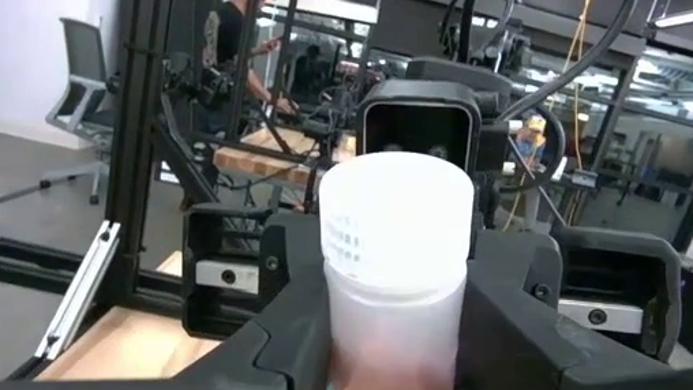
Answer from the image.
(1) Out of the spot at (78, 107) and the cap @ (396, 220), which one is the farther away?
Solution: the spot at (78, 107)
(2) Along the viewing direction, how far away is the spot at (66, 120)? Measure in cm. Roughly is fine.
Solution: about 281cm
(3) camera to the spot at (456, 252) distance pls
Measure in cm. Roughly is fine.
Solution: about 9cm
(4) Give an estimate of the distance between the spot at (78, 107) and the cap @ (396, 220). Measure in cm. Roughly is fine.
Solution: about 321cm
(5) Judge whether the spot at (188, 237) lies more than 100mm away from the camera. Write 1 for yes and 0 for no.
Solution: 1
